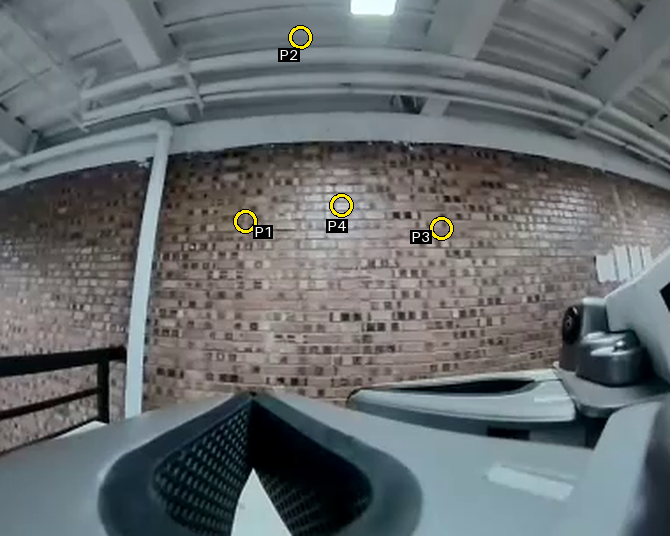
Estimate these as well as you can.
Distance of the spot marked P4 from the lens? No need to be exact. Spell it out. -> One hundred sixty-five centimetres
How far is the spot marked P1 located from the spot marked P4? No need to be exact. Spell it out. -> Fifty-nine centimetres
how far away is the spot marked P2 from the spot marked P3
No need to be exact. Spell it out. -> One hundred fifty-three centimetres
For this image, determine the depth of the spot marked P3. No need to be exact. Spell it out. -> One hundred seventy-two centimetres
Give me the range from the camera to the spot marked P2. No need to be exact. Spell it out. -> One hundred forty-five centimetres
